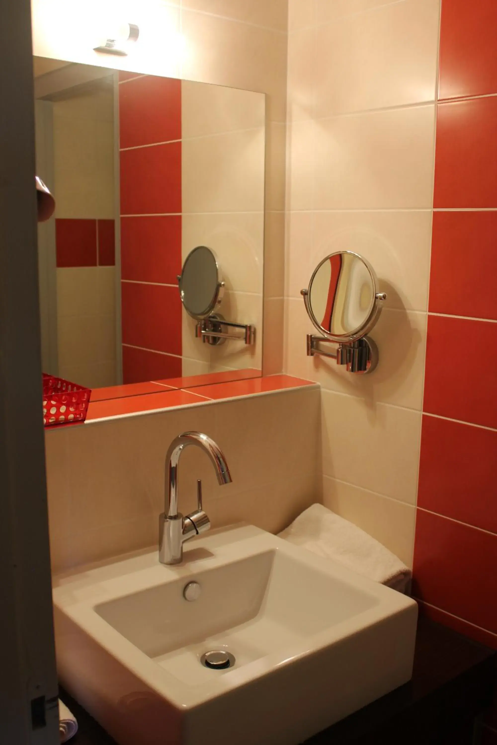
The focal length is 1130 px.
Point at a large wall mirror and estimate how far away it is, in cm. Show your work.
Pixel: (145, 223)
Edge pixels: (139, 75), (154, 379)
Size in the image = √((154 − 139)² + (379 − 75)²) = 304 px
Actual size ≈ 58.5 cm
Depth = focal length × actual size ÷ size in the image = 1130 × 58.5 ÷ 304 = 217.5 cm
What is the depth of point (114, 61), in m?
2.10
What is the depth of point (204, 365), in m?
2.29
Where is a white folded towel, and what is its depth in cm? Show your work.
Pixel: (347, 546)
Edge pixels: (293, 521), (410, 579)
Size in the image = √((410 − 293)² + (579 − 521)²) = 131 px
Actual size ≈ 25.2 cm
Depth = focal length × actual size ÷ size in the image = 1130 × 25.2 ÷ 131 = 217.4 cm
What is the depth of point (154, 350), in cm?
222.7
